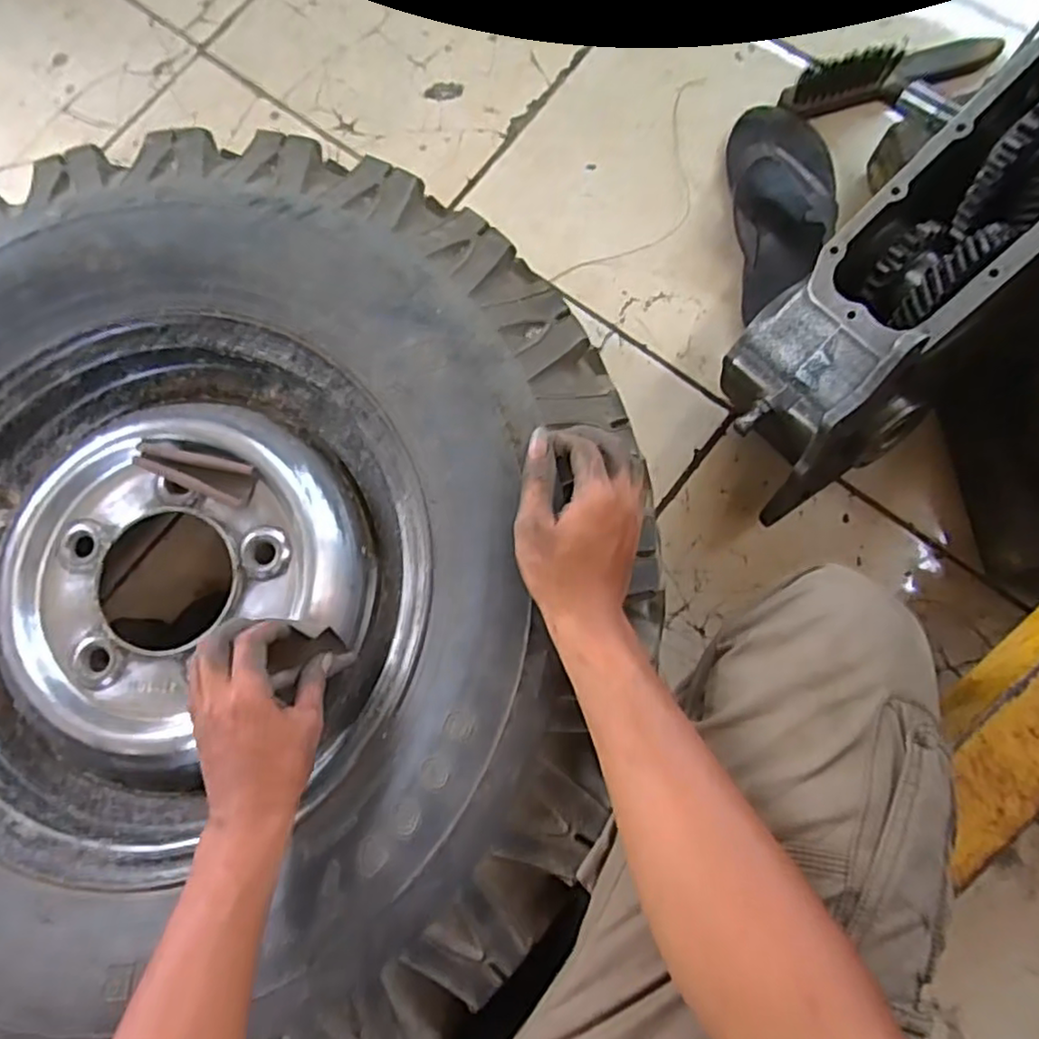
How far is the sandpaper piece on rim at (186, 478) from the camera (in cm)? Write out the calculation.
Edges: (138, 450), (253, 488)
True size across the line of sight ≈ 9.9 cm
Size in pixels = √((253 - 138)² + (488 - 450)²) = 121 px
Focal length ≈ 670 px
Depth = focal length · true size / size in pixels = 670 · 9.9 / 121 = 54.8 cm
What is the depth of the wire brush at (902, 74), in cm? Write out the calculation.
Edges: (772, 44), (1004, 42)
True size across the line of sight ≈ 25.0 cm
Size in pixels = √((1004 - 772)² + (44 - 42)²) = 232 px
Depth = focal length · true size / size in pixels = 670 · 25.0 / 232 = 72.2 cm
